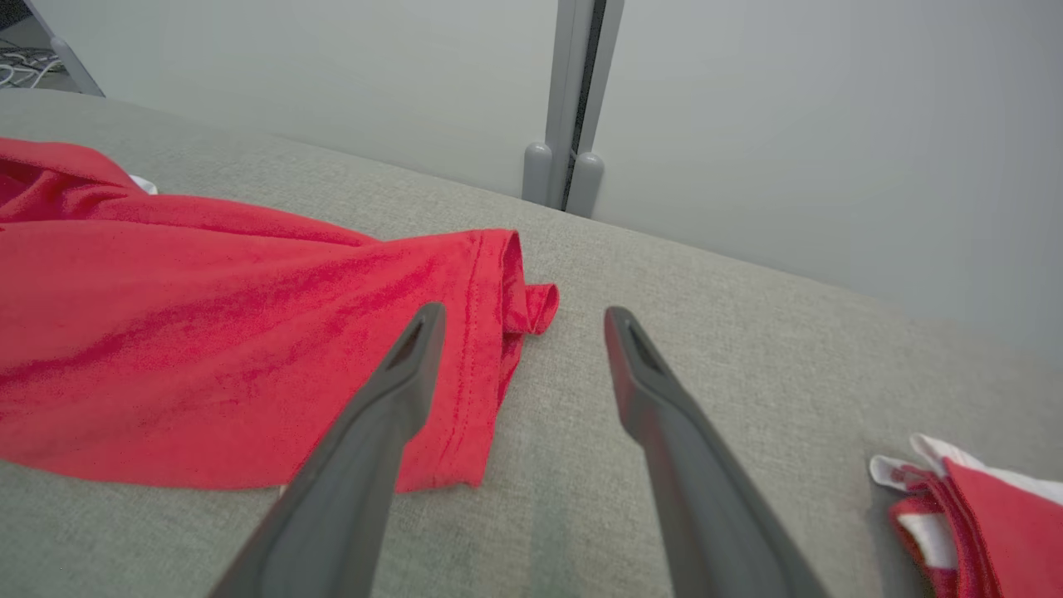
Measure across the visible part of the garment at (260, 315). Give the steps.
True size ~ 13.6 cm
Edge pixels: (227, 489), (281, 211)
Size in the image = sqrt((281 - 227)**2 + (489 - 211)**2) = 283 px
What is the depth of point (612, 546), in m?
0.15
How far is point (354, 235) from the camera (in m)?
0.22
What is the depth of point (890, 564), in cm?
15.6
